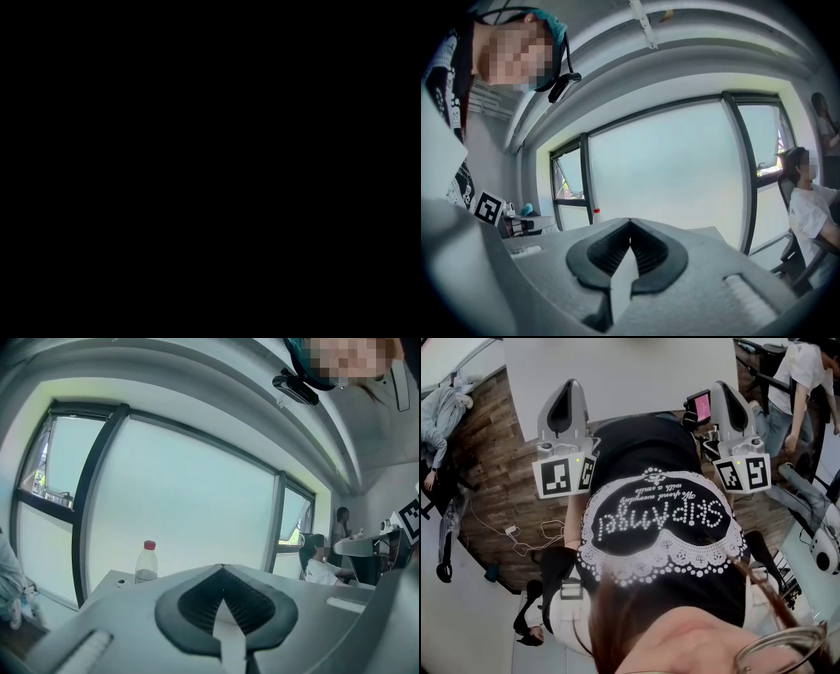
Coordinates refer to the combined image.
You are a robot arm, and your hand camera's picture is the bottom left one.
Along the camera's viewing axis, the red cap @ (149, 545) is 297 millimeters out.
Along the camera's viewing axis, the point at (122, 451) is 736 millimeters out.
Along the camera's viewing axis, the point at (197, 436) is 894 millimeters out.
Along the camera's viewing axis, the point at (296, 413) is 631 millimeters out.
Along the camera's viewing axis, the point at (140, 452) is 783 millimeters out.
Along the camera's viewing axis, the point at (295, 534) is 1510 millimeters out.
